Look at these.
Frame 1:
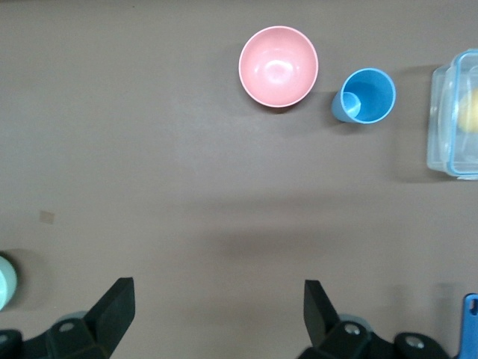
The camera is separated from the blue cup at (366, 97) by 50.8 cm.
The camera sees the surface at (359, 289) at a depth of 57.4 cm.
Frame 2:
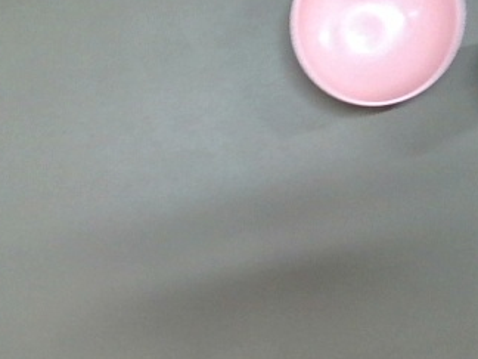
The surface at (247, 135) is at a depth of 53.5 cm.
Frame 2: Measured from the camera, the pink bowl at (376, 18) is 51.6 cm away.
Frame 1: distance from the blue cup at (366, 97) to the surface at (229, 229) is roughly 35.2 cm
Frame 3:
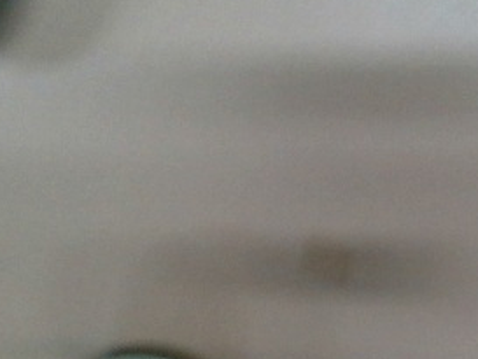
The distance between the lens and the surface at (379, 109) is 37.0 cm.
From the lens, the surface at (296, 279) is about 40.9 cm away.
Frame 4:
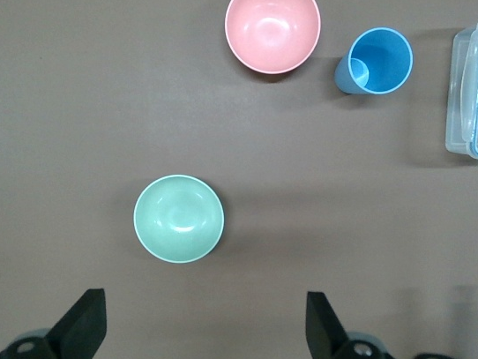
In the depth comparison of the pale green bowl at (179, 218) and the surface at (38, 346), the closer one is the surface at (38, 346).
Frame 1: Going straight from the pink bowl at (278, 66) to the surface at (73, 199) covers 47.7 cm.
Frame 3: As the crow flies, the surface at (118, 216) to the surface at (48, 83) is 8.6 cm.
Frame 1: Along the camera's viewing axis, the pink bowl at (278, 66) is 52.7 cm out.
